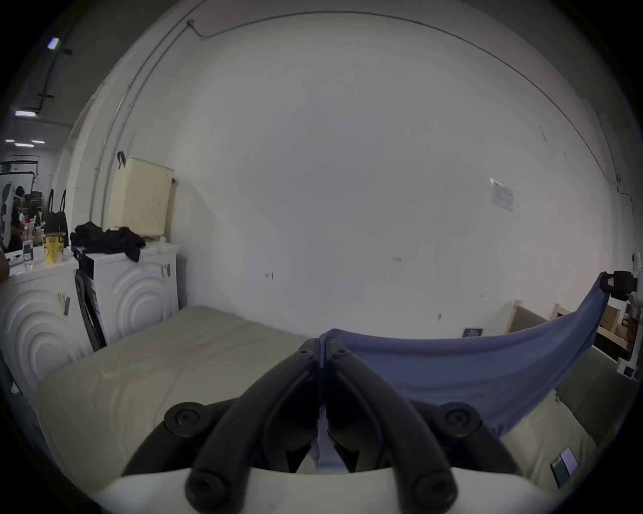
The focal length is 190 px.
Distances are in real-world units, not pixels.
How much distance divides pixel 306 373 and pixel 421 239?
0.966 m

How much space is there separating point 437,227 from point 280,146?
942mm

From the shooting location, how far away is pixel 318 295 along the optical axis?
97.4 cm

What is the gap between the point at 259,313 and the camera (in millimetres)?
1029

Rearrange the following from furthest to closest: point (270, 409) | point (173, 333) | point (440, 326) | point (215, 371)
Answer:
point (440, 326) > point (173, 333) > point (215, 371) > point (270, 409)

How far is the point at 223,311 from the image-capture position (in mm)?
1047

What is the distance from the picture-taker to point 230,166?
956 millimetres

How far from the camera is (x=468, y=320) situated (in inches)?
35.05

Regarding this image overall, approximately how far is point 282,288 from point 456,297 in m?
0.979

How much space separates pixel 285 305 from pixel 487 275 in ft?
3.929

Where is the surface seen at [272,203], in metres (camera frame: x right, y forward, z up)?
(-0.256, 0.951, 0.283)

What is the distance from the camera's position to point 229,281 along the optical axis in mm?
1032

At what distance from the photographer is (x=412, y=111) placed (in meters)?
0.792

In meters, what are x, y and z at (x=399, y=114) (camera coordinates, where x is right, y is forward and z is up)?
(0.430, 0.807, 0.799)

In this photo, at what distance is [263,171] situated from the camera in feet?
3.072

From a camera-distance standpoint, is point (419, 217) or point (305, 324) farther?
point (305, 324)

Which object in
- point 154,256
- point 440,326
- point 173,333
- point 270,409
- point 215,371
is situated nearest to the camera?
point 270,409

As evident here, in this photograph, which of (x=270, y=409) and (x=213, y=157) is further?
(x=213, y=157)

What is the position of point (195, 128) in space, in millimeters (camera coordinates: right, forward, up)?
(-906, 956, 931)

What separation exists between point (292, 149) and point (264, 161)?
166mm

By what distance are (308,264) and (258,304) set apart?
378 mm

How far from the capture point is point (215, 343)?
2.232 feet

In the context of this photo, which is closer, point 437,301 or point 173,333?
point 173,333
